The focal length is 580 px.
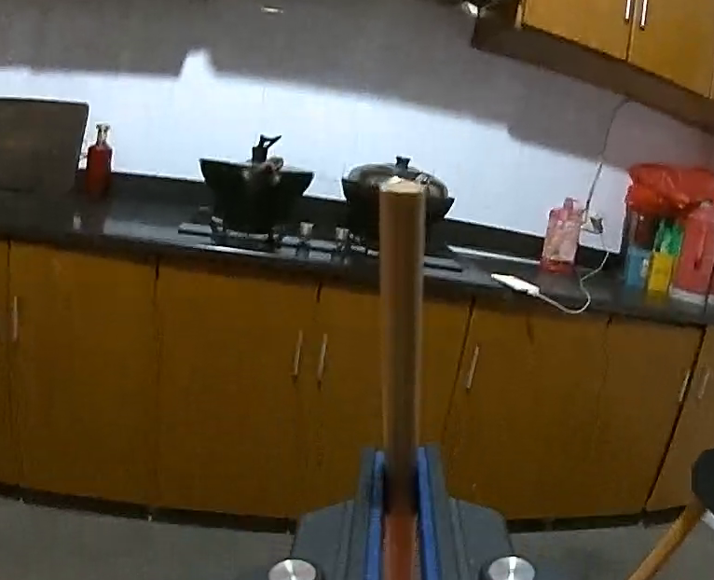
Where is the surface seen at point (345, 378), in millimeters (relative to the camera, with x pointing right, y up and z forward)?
(-28, -208, 1350)

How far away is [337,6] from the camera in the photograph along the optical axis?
66.21 inches

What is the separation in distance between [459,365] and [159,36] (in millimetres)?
1343

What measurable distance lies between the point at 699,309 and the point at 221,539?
5.212ft

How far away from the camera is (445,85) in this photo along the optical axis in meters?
1.79

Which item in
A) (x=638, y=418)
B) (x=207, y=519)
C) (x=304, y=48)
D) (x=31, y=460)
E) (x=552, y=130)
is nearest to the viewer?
(x=31, y=460)

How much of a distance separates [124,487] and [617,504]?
1.48 meters

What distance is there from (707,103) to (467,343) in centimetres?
122.8

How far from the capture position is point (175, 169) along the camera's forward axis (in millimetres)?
1707

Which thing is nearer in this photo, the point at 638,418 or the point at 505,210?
the point at 638,418

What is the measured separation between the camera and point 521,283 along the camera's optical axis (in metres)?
1.44

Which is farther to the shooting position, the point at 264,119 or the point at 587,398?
the point at 264,119

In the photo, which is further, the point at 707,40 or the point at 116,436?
the point at 707,40

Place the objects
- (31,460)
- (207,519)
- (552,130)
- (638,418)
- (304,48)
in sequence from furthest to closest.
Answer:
1. (552,130)
2. (304,48)
3. (638,418)
4. (207,519)
5. (31,460)

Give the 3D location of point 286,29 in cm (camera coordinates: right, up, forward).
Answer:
(-23.2, 82.4, 167.4)

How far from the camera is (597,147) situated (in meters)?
1.92

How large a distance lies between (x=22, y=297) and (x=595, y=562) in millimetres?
1704

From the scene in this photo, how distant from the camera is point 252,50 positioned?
1.67m

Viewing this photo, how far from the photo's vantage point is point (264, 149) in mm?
1408

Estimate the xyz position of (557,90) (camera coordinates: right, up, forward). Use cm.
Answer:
(69.7, 71.3, 185.3)

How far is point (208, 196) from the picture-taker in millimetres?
1723

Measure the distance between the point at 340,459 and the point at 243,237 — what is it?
60.2 cm

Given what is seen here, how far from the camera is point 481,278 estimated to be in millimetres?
1418
